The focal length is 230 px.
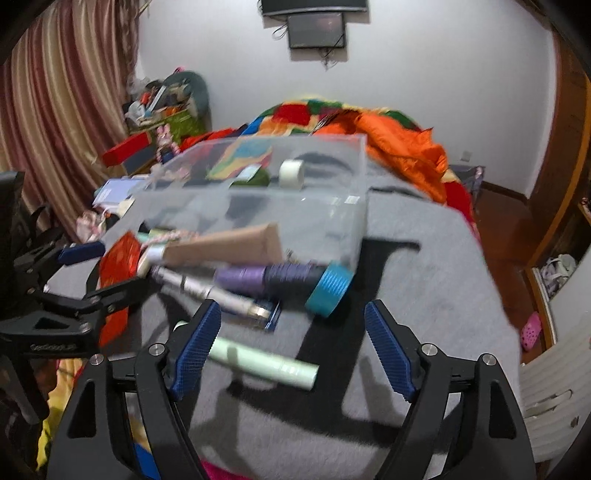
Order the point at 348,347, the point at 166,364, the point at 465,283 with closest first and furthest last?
the point at 166,364 < the point at 348,347 < the point at 465,283

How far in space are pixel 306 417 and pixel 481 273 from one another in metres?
0.223

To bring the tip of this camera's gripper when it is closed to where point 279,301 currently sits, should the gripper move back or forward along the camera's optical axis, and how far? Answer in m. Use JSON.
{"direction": "forward", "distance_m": 0.047}

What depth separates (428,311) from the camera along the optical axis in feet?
0.517

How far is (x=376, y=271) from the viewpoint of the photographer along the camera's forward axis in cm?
19.5

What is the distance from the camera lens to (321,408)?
4.54 inches

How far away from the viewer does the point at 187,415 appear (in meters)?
0.108

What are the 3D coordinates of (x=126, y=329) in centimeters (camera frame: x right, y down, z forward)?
(-15.0, 7.7, 15.9)

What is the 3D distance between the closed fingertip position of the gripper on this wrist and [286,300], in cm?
5.2

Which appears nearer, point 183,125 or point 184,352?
point 184,352

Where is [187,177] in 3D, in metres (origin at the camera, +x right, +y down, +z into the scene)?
(-0.157, -0.102, 0.311)

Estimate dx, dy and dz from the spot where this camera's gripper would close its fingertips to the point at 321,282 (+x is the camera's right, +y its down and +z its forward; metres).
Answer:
(0.019, -0.012, 0.020)

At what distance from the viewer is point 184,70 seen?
4.593 feet

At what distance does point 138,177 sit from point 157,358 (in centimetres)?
108.5

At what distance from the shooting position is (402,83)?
3.904 feet

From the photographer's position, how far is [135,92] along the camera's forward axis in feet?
4.508

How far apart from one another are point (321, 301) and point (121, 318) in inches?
6.58

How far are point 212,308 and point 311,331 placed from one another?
8.3 cm

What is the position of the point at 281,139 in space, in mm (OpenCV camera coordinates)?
(-13, -145, 290)

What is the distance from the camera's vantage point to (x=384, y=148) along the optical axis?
0.430 m

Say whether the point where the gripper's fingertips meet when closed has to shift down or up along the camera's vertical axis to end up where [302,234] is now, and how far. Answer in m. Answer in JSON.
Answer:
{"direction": "up", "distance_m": 0.046}

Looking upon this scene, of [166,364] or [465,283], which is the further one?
[465,283]

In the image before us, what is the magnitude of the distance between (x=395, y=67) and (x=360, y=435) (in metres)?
1.849

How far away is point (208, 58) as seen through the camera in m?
1.322

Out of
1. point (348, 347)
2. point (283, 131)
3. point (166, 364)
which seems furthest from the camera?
point (283, 131)

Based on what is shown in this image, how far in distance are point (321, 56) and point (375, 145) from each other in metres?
1.355

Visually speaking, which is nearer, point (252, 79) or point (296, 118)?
point (296, 118)
